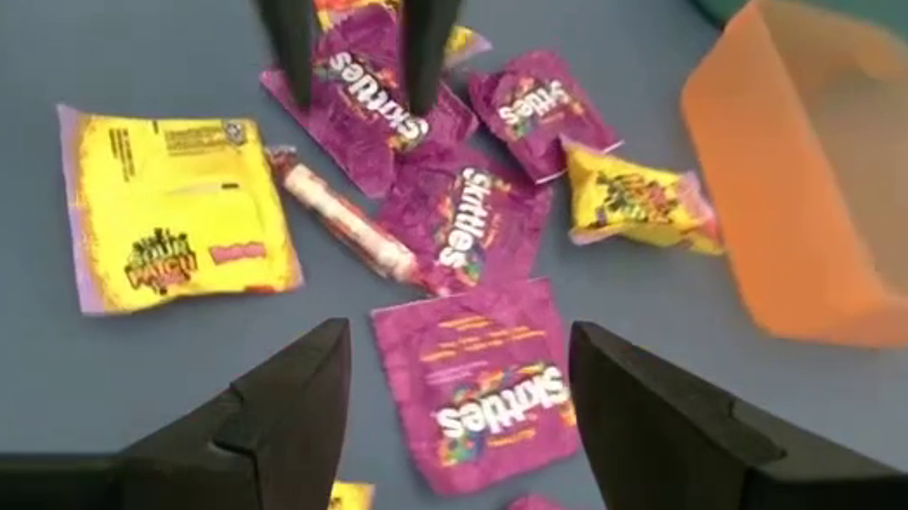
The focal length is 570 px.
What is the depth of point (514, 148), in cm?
27.7
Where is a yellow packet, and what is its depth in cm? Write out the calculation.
Position in the image: (179, 233)
Edges: (70, 211), (275, 188)
Apparent size = sqrt((275 - 70)^2 + (211 - 188)^2) = 206 px
True size ≈ 7.2 cm
Distance = focal length * true size / apparent size = 570 * 7.2 / 206 = 19.9 cm
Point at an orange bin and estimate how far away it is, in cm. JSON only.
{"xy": [832, 84], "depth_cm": 35.9}
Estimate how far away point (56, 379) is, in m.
0.178
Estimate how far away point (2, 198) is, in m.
0.197
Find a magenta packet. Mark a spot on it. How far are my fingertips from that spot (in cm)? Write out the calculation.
Where the fingertips would meet: pixel (468, 339), depth ≈ 10.9 cm
Magenta packet: pixel (473, 344), depth ≈ 22.7 cm
Ahead = object depth - fingertip depth = 22.7 - 10.9 = 11.8 cm
Right of the fingertips ≈ 1.3 cm
Down from the fingertips ≈ 2.2 cm
Total distance = sqrt(ahead^2 + right^2 + down^2) = sqrt(11.8^2 + 1.3^2 + 2.2^2) = 12.1 cm
